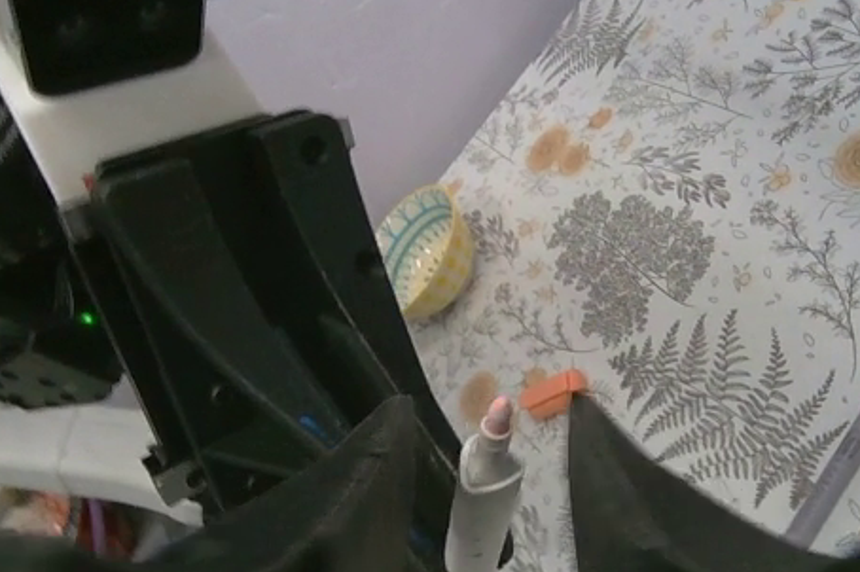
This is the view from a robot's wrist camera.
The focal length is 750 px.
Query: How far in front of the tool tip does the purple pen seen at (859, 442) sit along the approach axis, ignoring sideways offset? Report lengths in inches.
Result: 3.8 in ahead.
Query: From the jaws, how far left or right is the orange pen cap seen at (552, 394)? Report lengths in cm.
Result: Around 3.4 cm to the right.
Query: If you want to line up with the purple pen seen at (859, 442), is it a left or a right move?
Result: The purple pen seen at (859, 442)? right.
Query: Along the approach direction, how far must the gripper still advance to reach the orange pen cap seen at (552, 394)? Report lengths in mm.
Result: 187 mm more.
